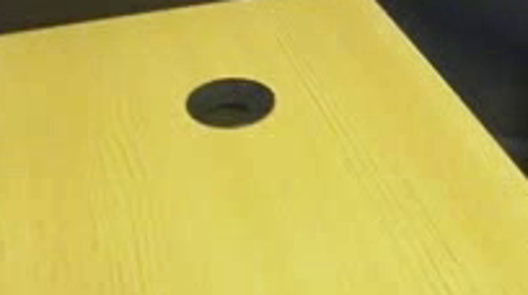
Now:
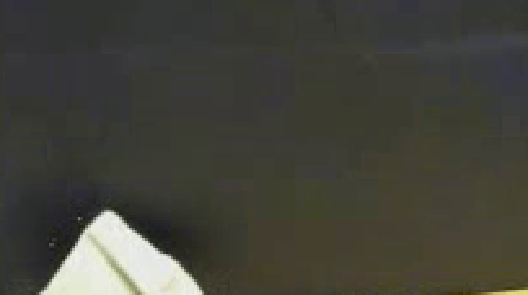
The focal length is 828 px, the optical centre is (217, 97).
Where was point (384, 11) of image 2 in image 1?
out of view
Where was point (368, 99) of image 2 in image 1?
out of view
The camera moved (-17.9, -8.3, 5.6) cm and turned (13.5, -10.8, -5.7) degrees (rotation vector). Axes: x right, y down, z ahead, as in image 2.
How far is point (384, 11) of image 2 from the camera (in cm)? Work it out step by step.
Match in image 1: out of view, so can't triangulate
Depth ≈ 42.5 cm
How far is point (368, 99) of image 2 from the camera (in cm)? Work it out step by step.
Match in image 1: out of view, so can't triangulate
Depth ≈ 45.2 cm
